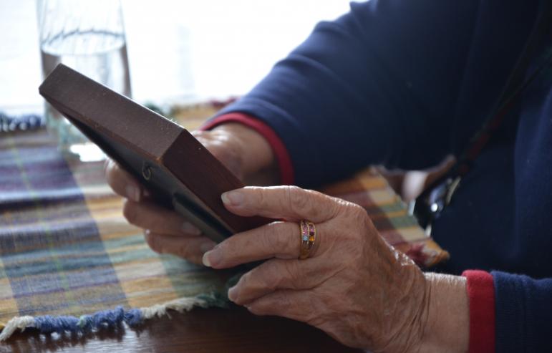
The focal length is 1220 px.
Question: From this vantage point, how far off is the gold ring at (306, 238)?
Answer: 62.3 centimeters

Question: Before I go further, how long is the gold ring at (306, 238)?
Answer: 2.0 centimeters

